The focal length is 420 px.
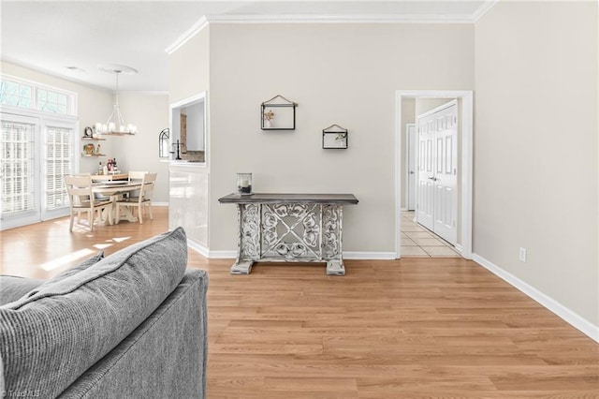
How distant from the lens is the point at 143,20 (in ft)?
16.4

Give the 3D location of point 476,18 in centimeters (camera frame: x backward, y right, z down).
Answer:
(-474, 201, -206)

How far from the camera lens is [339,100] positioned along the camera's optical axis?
491 cm

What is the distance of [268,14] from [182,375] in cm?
435

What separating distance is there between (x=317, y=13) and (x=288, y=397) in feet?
13.5

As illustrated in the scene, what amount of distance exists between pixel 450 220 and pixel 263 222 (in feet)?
8.88

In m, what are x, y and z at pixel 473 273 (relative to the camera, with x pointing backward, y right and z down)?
(-4.36, 1.81, 0.77)

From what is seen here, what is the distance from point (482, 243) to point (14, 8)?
19.4ft

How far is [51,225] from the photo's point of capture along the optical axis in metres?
7.50

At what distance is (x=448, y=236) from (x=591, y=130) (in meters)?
3.25

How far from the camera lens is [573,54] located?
2.99m

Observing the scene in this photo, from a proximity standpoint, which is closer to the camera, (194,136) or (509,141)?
(509,141)

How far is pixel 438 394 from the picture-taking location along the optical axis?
207 centimetres

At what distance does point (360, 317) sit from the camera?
313 centimetres

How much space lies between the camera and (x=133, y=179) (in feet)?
30.2

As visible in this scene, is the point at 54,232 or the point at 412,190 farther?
the point at 412,190

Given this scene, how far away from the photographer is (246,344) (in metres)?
2.66

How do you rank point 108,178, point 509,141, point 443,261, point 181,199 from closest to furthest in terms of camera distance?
point 509,141 < point 443,261 < point 181,199 < point 108,178

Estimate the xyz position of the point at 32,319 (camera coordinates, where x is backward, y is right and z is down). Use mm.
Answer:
(-788, -504, 227)

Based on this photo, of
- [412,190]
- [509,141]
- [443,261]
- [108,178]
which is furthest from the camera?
[412,190]

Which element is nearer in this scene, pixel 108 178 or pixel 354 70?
pixel 354 70

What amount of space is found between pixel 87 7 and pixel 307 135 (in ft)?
9.31

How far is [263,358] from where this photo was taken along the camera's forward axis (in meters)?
2.46
